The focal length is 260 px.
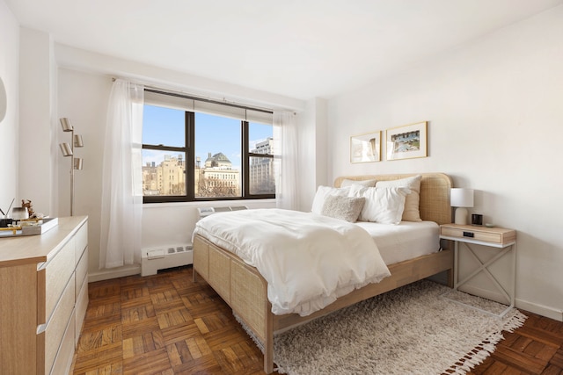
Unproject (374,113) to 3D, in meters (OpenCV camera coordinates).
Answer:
(1.29, -1.03, 3.55)

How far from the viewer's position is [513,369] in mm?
1514

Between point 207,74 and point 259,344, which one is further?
point 207,74

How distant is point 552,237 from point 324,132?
9.71 ft

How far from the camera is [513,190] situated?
7.59 feet

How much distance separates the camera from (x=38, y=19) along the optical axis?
2230 millimetres

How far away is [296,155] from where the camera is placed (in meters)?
4.39

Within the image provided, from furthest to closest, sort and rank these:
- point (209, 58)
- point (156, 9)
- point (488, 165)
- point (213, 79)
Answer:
point (213, 79), point (209, 58), point (488, 165), point (156, 9)

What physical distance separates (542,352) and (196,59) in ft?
12.8

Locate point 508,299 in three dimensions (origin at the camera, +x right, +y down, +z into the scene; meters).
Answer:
(2.06, 1.02, 2.32)

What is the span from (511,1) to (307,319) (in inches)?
113

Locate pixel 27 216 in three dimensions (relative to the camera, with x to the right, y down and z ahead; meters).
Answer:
(-1.58, 0.18, 1.59)

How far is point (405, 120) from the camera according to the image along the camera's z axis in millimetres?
3168

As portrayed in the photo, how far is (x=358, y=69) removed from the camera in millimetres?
3199

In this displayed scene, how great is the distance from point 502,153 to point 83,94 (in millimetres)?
4430

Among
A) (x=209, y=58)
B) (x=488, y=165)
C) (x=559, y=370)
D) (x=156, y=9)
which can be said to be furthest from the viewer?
(x=209, y=58)

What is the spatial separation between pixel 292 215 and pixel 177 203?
1841 millimetres

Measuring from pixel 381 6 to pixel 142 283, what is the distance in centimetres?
355

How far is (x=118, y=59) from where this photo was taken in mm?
2908

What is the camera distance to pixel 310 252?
5.16 ft

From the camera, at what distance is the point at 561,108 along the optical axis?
81.1 inches

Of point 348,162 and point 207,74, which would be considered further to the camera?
point 348,162

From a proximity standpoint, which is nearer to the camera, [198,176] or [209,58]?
[209,58]
